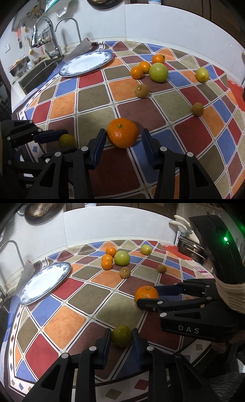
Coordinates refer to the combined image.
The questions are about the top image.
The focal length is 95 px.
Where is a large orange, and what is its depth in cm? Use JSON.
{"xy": [122, 132], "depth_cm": 10.6}
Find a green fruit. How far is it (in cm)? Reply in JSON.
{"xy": [67, 140], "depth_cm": 10.7}
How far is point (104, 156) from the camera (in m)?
0.12
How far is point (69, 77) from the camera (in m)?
0.26
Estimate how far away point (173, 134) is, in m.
0.13
